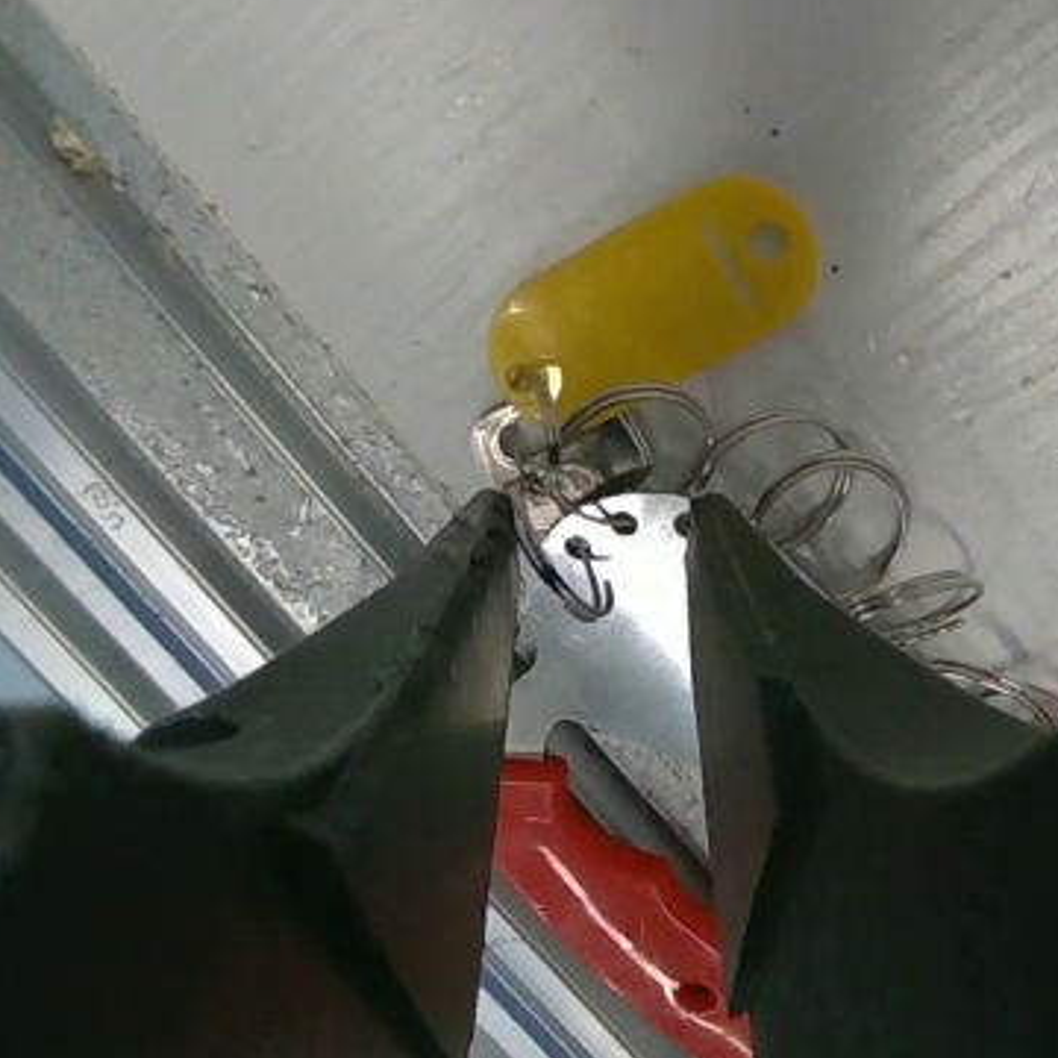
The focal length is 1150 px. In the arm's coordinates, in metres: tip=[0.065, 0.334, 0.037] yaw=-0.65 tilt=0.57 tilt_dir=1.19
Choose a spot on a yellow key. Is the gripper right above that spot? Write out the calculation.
Yellow key: pixel (703, 274)
Where the gripper would land: (624, 466)
Gap right in the image ~ 0.011 m
Gap up in the image ~ 0.030 m
Image right, in the arm's axes = (cos(yaw), sin(yaw)) = (cos(-0.65), sin(-0.65)) = (0.796, -0.605)
Image up, in the arm's axes = (-sin(yaw), cos(yaw)) = (0.605, 0.796)
Move = gap right * image right + gap up * image up = 0.011 * (0.796, -0.605) + 0.030 * (0.605, 0.796) = (0.027, 0.017) m
Target = tip + move = (0.065, 0.334) + (0.027, 0.017) = (0.092, 0.351) m
Distance to move = sqrt(0.027**2 + 0.017**2) = 0.032 m
Lined up (within 0.02 m)? 0.032 >= 0.02, so no
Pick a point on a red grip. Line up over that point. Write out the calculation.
Red grip: pixel (612, 897)
Where the gripper would land: (624, 466)
Gap right in the image ~ -0.001 m
Gap up in the image ~ -0.079 m
Image right, in the arm's axes = (cos(yaw), sin(yaw)) = (cos(-0.65), sin(-0.65)) = (0.796, -0.605)
Image up, in the arm's axes = (-sin(yaw), cos(yaw)) = (0.605, 0.796)
Move = gap right * image right + gap up * image up = -0.001 * (0.796, -0.605) + (-0.079) * (0.605, 0.796) = (-0.049, -0.062) m
Target = tip + move = (0.065, 0.334) + (-0.049, -0.062) = (0.016, 0.272) m
Distance to move = sqrt((-0.049)**2 + (-0.062)**2) = 0.079 m
Lined up to begin with (within 0.02 m)? 0.079 >= 0.02, so no
